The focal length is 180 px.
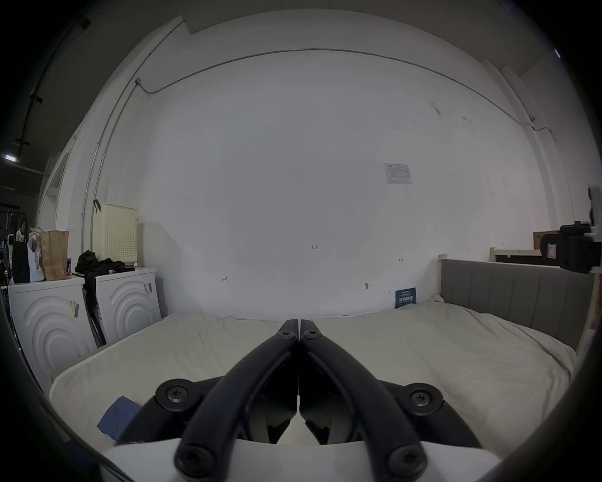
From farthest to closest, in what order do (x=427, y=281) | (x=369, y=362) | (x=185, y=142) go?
(x=185, y=142) → (x=427, y=281) → (x=369, y=362)

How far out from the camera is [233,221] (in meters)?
1.190

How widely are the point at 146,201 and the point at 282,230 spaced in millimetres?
1364

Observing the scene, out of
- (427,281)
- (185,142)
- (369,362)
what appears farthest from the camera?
(185,142)

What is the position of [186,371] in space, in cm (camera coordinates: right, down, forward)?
(-43.2, 48.5, 46.3)

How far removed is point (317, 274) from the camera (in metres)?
1.153

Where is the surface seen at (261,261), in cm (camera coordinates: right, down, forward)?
(-26.2, 12.8, 117.1)

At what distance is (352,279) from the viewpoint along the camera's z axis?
3.756 feet

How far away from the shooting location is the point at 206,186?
120.8 cm

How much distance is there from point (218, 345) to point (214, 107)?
187.6 centimetres

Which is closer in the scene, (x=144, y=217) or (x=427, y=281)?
(x=427, y=281)

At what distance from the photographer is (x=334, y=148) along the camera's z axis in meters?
1.179

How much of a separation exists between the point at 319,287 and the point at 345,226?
0.442 m

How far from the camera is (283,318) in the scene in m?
1.146

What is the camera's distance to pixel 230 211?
119.3cm

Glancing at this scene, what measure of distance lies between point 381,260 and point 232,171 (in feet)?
4.081

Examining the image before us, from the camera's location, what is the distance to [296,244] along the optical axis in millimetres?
1167

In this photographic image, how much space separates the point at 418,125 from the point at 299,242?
1514 millimetres

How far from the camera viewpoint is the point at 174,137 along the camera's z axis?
1.249m

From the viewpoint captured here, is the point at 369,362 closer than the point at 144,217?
Yes

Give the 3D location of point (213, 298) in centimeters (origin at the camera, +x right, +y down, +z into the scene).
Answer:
(-64.8, 41.9, 117.5)

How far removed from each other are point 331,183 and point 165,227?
1.380 meters
